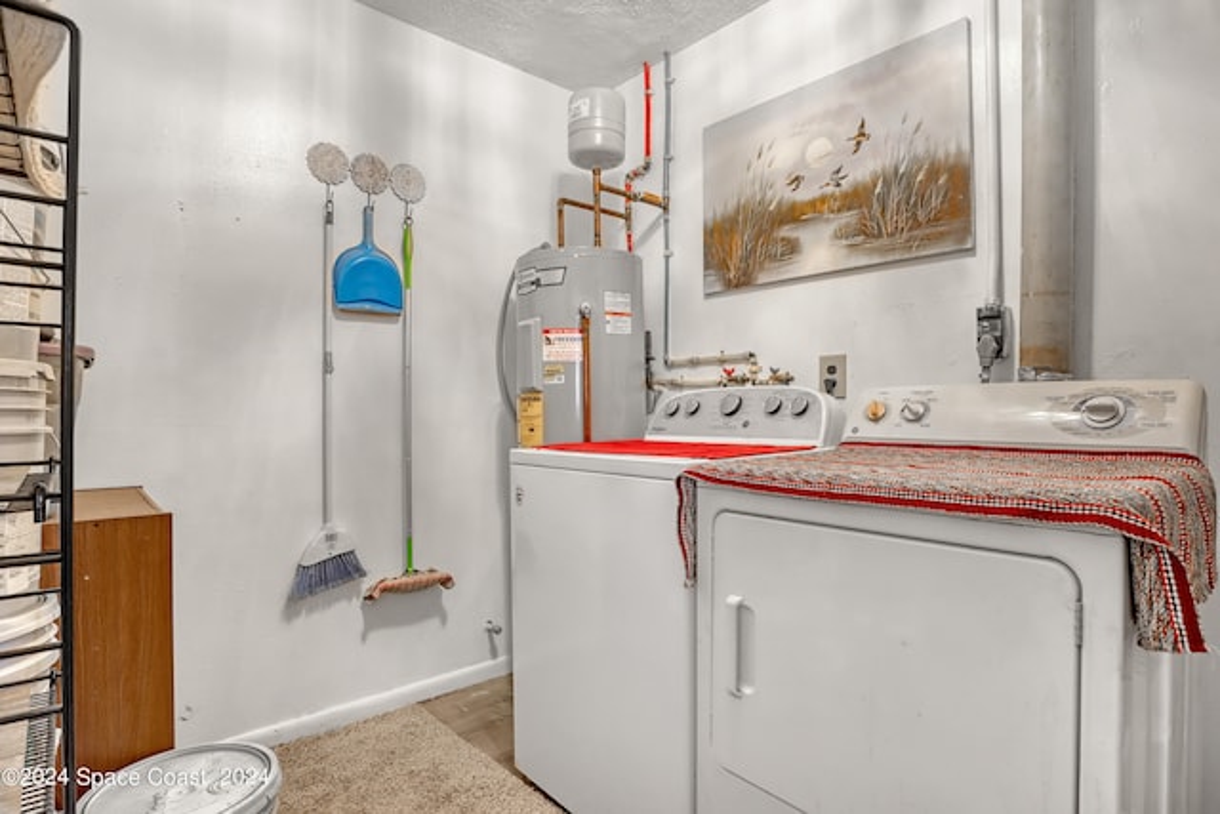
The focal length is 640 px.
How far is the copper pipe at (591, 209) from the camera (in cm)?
256.2
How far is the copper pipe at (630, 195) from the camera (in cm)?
253.5
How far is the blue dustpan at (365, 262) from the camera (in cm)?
218.0
